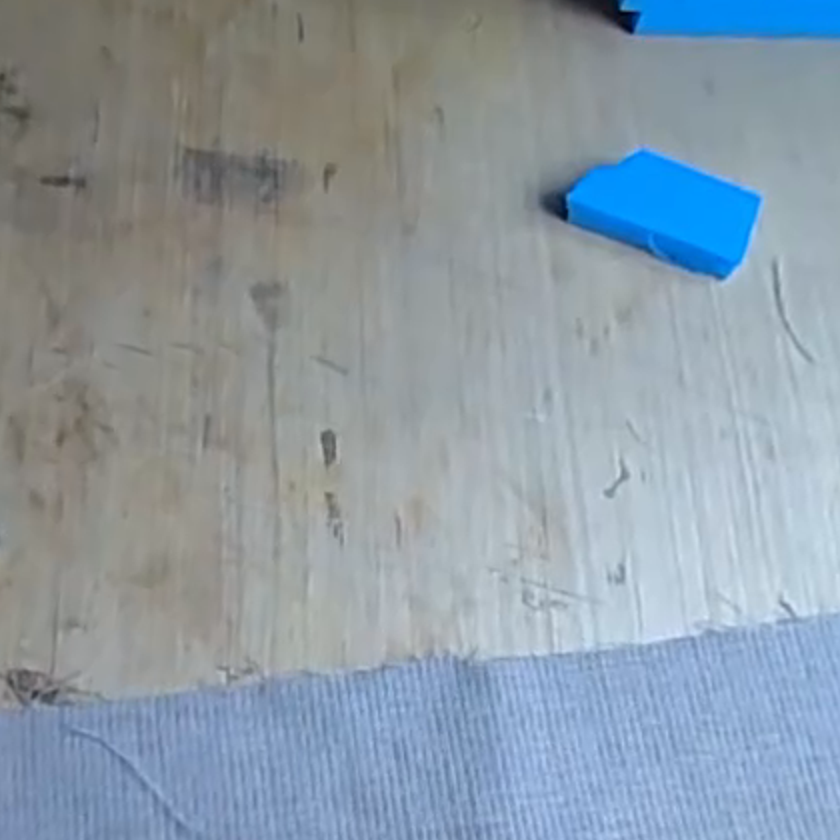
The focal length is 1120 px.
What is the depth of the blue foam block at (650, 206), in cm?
72.3
